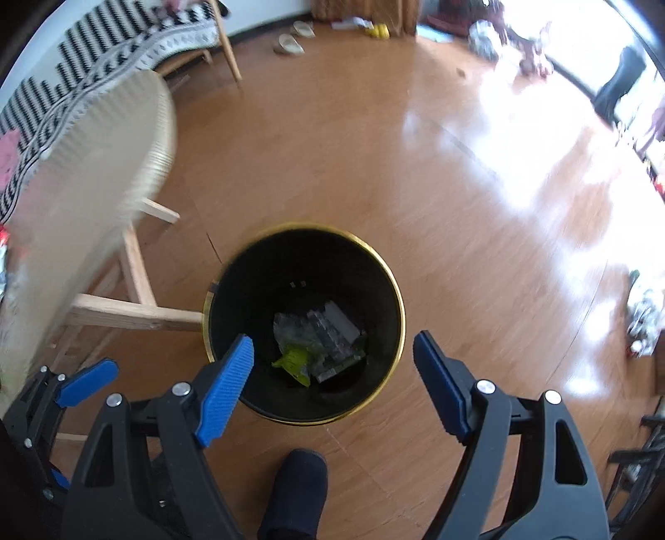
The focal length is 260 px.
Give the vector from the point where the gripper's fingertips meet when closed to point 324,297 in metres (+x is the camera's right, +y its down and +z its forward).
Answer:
(-0.023, 0.011, 0.368)

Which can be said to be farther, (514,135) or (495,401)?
(514,135)

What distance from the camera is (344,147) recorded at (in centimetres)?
70.6

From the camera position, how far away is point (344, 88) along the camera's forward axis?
834 mm

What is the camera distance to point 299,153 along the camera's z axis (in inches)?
27.74

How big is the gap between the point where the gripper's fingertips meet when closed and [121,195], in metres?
0.217

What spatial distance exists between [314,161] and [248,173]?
0.656 ft

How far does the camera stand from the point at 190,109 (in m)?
0.880

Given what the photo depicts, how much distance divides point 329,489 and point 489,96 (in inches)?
60.73

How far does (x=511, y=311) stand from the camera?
516 millimetres

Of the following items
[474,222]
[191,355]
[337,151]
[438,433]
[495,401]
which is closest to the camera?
[495,401]

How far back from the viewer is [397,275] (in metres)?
0.562

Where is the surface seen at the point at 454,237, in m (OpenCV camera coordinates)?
(0.296, -0.088, 0.587)

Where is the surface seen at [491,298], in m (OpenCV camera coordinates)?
(0.370, 0.060, 0.530)

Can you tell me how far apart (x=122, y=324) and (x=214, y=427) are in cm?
35.5

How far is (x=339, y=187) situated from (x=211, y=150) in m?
0.495

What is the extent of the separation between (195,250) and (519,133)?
4.107 ft

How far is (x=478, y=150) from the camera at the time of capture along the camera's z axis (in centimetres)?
69.4

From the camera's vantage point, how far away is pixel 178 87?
101.7 centimetres

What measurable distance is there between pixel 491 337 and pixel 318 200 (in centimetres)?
54.0

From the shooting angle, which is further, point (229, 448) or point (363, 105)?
point (363, 105)

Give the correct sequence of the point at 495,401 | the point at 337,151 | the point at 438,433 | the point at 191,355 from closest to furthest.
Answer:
the point at 495,401 → the point at 438,433 → the point at 191,355 → the point at 337,151

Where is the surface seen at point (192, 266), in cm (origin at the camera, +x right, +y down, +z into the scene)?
(-37.2, -1.6, 59.6)

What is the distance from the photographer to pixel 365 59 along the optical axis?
947 millimetres

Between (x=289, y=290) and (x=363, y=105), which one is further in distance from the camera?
(x=363, y=105)

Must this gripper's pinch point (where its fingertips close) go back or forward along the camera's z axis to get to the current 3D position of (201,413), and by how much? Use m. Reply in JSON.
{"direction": "back", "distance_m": 0.070}

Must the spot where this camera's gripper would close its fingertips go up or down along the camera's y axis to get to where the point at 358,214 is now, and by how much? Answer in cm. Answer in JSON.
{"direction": "up", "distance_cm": 18.1}
